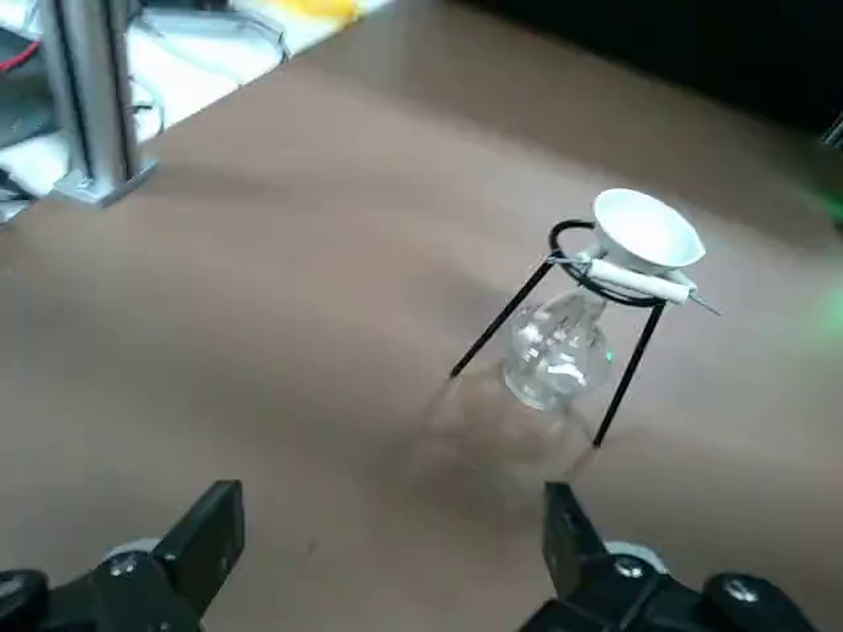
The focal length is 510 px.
What move do the gripper fingers need, in their own frame, to reach the white crucible at (x=646, y=231)?
1: 13.0cm right, 8.5cm down, 14.4cm forward
2: 13.0cm left, 8.5cm up, 14.4cm forward
3: 13.0cm left, 8.5cm down, 14.4cm forward
4: 13.0cm right, 8.5cm up, 14.4cm forward
4: 13.0cm right, 8.5cm up, 14.4cm forward

how far is the clay triangle at (x=635, y=275) away from the gripper tips
1: 18.8cm
2: 34.5cm
1: 18.8cm

